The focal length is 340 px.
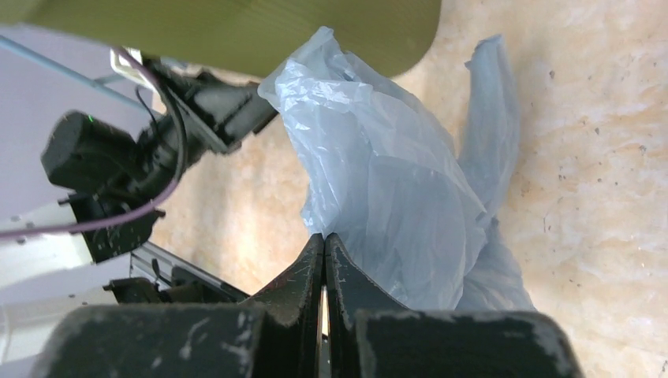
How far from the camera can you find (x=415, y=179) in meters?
0.152

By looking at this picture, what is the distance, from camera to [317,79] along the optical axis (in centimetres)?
14.0

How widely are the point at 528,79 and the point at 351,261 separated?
26.2 cm

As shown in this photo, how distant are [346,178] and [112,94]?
2.415 ft

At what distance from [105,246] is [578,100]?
472mm

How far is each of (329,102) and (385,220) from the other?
0.056 metres

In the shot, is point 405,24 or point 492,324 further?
point 405,24

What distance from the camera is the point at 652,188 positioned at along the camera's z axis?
0.234 meters

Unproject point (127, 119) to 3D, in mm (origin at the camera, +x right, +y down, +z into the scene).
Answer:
(-442, -149, 725)

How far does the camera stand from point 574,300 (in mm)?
262

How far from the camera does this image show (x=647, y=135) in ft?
0.775

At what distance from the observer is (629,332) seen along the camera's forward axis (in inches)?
9.51

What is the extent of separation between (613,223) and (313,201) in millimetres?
236

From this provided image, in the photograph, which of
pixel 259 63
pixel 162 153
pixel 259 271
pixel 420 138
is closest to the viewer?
pixel 420 138

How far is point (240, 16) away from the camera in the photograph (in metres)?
0.192

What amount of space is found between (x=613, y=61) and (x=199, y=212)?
1.916ft

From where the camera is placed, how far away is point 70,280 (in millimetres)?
695

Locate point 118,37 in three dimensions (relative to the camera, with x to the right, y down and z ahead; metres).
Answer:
(-0.110, -0.077, 0.173)

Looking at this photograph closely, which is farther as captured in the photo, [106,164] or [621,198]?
[106,164]

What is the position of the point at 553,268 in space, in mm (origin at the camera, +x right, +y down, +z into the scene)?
(176, 64, 271)

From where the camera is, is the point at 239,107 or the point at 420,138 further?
the point at 239,107

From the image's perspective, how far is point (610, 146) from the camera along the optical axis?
0.248 meters

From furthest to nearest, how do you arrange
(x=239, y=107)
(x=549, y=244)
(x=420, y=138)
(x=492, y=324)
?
1. (x=239, y=107)
2. (x=549, y=244)
3. (x=420, y=138)
4. (x=492, y=324)
